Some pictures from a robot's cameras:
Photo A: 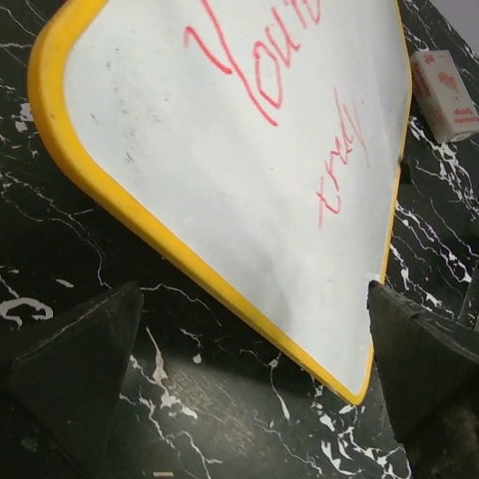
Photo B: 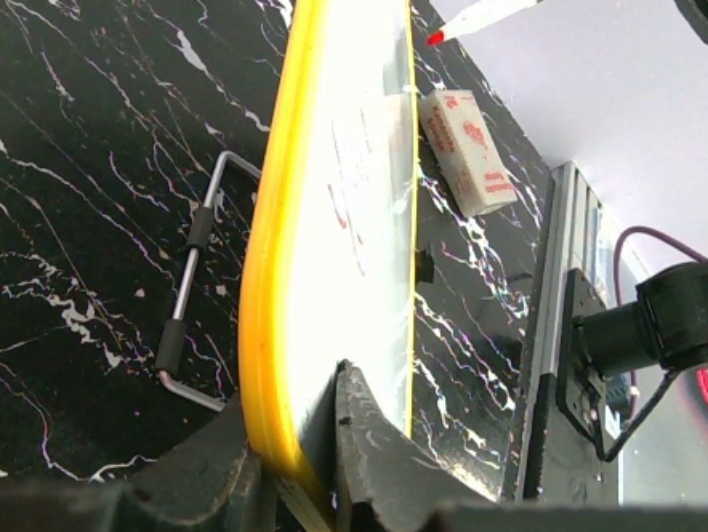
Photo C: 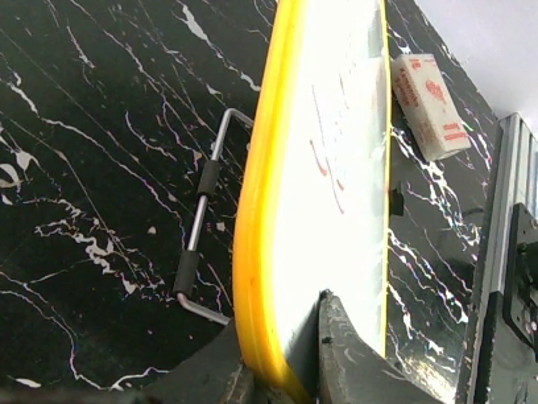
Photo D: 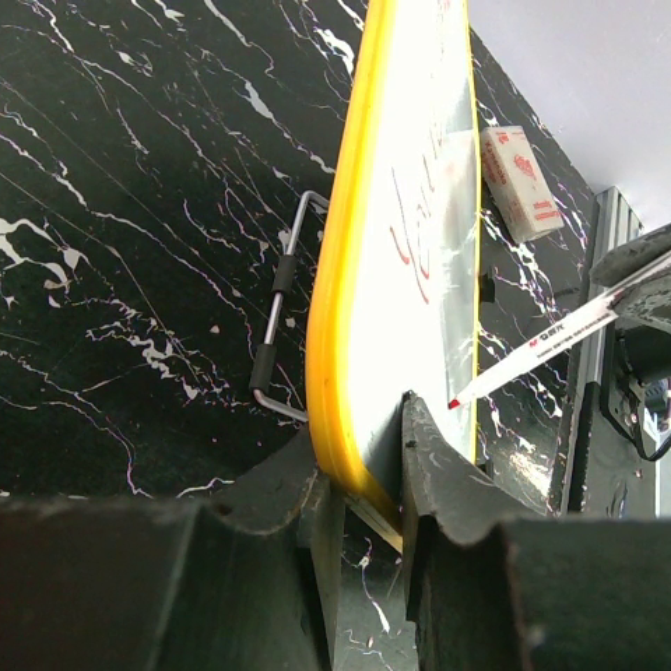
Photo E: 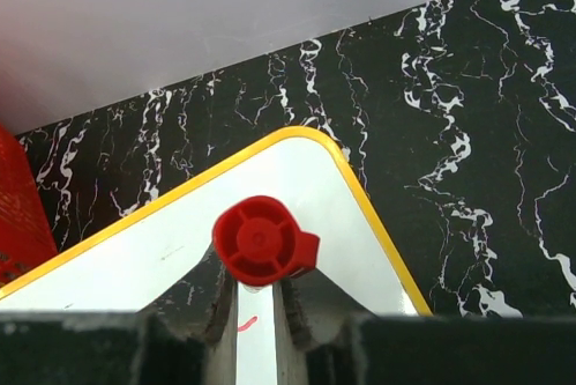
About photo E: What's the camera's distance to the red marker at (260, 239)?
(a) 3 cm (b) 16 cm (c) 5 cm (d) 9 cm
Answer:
d
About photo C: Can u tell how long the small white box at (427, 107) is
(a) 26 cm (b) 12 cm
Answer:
b
